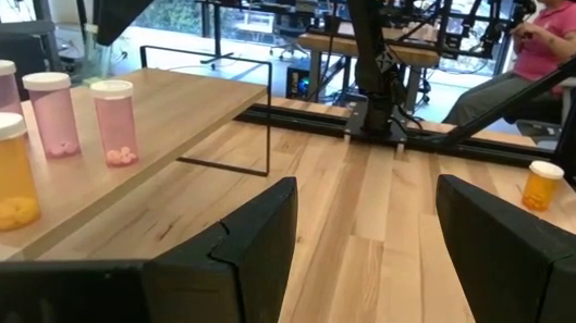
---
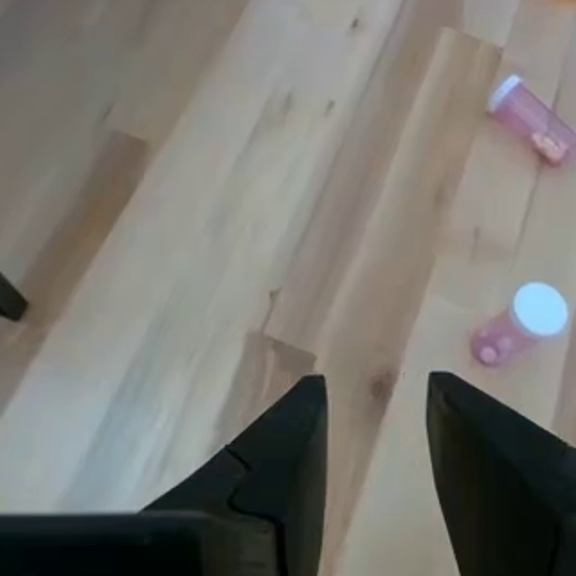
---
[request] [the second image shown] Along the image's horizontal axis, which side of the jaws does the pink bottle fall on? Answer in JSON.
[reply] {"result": "right"}
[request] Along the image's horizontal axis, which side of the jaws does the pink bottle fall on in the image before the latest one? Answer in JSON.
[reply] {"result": "left"}
